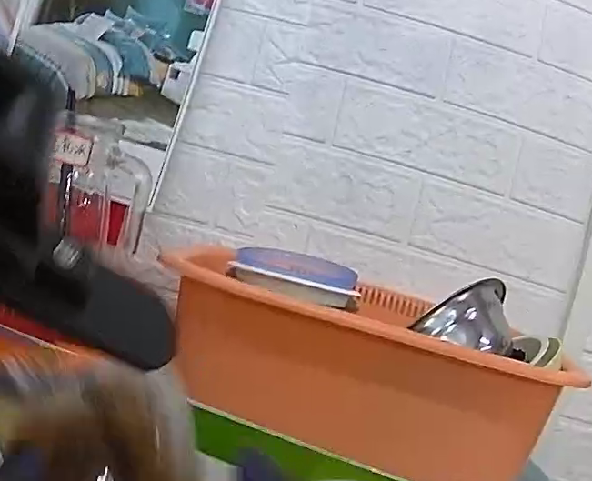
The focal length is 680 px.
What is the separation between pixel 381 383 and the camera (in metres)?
0.417

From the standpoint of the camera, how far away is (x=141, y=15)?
2.085ft

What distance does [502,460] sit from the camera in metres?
0.438

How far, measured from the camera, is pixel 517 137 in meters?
0.673

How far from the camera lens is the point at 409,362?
16.24 inches

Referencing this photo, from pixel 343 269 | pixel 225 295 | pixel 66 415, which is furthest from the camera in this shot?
pixel 343 269

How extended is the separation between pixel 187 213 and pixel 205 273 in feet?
0.858

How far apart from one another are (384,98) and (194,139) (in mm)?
196

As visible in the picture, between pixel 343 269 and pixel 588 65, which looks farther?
pixel 588 65

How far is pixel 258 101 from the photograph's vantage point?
0.666 metres

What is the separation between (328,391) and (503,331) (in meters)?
0.131

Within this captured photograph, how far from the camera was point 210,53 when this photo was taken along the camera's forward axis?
26.04 inches

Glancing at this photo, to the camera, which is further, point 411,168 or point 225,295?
point 411,168

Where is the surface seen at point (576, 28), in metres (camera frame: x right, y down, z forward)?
(0.313, -0.228, 0.666)

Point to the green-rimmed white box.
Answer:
(280, 447)

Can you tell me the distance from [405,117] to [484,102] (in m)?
0.087

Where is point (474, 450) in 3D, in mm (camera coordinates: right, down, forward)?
(125, 137, 431)

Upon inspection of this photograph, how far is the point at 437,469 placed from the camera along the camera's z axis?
0.433 meters
